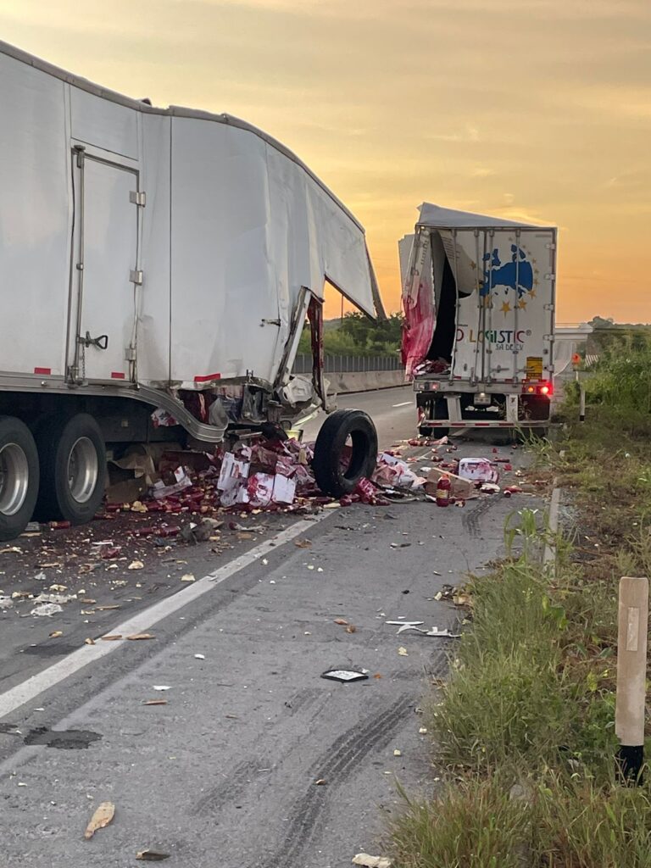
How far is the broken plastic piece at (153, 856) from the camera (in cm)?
361.9
